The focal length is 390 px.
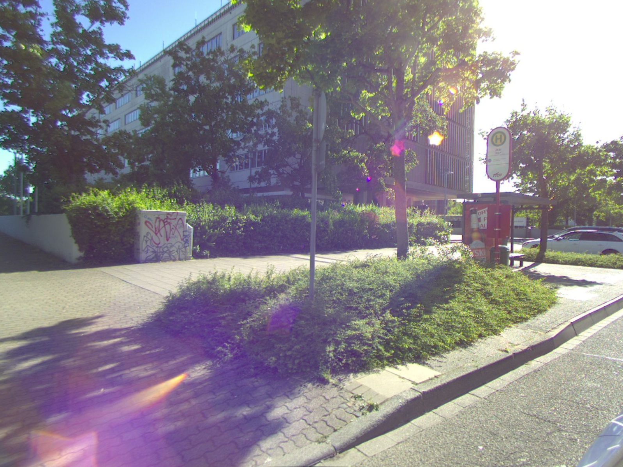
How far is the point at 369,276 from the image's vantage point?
17.3 ft

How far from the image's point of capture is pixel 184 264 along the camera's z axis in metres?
11.1

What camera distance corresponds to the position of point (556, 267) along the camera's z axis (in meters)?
13.0

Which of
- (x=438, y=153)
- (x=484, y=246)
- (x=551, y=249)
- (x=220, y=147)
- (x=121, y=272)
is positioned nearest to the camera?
(x=121, y=272)

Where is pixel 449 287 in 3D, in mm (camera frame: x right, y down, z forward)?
(2107, 786, 5922)

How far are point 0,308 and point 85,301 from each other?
1094 mm

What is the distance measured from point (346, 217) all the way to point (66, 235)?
1136 cm

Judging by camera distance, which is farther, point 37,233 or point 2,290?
point 37,233

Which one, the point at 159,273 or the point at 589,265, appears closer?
the point at 159,273

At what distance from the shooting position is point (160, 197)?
1467 cm

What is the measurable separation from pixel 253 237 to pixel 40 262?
678cm

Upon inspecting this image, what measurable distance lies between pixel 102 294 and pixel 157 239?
15.8 feet

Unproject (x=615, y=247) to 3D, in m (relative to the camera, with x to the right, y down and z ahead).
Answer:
(13.12, 0.57, 16.66)

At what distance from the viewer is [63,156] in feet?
50.9

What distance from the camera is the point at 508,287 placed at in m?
6.58

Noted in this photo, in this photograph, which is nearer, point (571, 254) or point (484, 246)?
point (484, 246)

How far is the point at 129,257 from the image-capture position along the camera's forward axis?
11434 millimetres

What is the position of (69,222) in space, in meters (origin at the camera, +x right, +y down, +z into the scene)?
(-6.56, -0.30, 10.50)

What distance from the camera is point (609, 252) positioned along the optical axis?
15.1m

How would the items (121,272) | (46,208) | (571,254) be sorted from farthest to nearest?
1. (571,254)
2. (46,208)
3. (121,272)

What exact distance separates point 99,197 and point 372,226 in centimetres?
1286

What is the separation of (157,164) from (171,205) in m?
29.2

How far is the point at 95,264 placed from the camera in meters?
10.5
